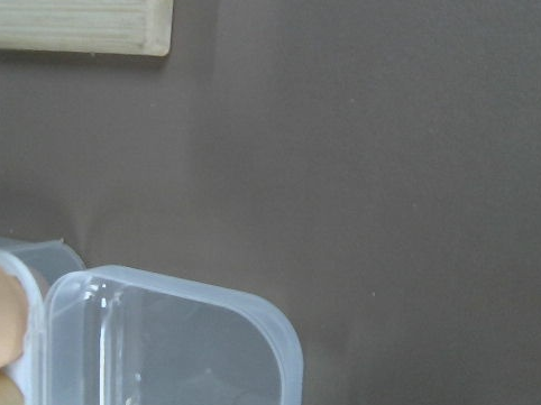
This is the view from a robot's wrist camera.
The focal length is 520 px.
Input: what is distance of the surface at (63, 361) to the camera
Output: 214 millimeters
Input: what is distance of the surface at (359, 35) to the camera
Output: 183 millimeters
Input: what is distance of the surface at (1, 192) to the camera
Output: 248 millimeters
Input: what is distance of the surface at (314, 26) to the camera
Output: 188 millimeters
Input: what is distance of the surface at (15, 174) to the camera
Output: 244 millimeters
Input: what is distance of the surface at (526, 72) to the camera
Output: 167 millimeters
